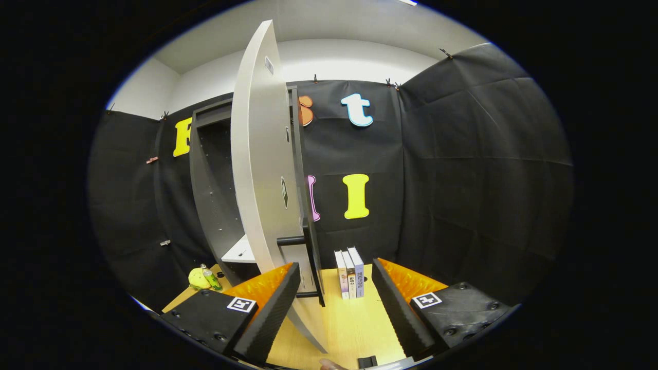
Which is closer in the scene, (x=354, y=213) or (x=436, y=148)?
(x=436, y=148)

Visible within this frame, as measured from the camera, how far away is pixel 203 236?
822mm

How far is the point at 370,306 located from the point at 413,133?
1.06 meters

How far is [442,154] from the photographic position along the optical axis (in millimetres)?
702

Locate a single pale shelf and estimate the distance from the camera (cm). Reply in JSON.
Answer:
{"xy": [241, 253], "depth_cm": 53.7}

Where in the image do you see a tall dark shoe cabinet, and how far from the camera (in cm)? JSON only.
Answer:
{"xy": [216, 180], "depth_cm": 55.3}

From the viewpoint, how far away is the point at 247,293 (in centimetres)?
8.0

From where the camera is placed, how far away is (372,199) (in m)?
1.01

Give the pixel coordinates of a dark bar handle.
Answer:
(309, 257)

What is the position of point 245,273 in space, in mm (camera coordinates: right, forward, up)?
(-401, 612, -432)

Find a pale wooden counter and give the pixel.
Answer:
[354, 318]

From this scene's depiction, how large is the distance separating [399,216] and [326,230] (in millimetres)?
483

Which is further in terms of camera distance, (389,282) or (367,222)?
(367,222)

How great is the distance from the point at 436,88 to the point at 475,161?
1.607ft

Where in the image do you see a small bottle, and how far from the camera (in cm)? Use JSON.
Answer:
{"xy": [211, 277], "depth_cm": 55.6}

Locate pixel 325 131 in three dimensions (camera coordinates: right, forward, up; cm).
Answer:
(-4.4, 93.1, 40.7)

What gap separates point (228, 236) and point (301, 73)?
1.19 meters

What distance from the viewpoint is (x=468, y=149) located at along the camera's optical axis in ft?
1.77

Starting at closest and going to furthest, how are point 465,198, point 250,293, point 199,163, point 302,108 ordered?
1. point 250,293
2. point 199,163
3. point 465,198
4. point 302,108

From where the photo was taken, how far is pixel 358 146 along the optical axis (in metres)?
0.96

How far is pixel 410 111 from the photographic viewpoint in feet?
2.82

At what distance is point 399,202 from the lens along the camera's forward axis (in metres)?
1.02
